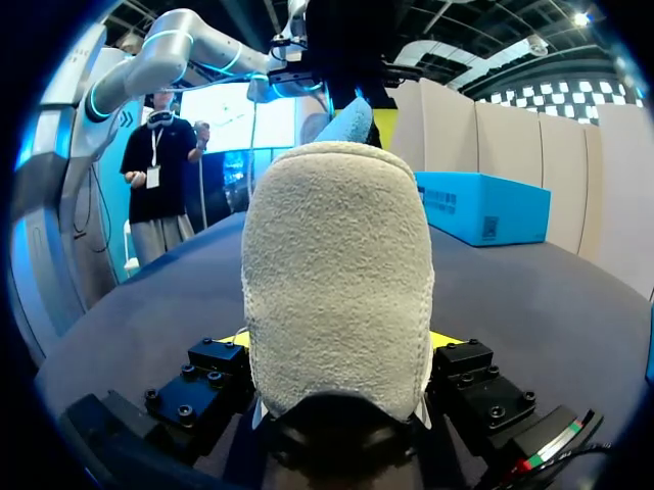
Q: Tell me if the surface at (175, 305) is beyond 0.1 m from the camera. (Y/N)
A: Y
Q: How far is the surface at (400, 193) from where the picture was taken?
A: 0.065 m
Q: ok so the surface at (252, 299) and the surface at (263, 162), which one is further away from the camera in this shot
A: the surface at (263, 162)
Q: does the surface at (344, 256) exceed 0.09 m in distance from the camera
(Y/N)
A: N
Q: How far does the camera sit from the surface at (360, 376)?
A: 0.056 m
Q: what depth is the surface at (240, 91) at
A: 1.284 m
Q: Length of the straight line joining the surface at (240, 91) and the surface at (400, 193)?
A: 1.997 m
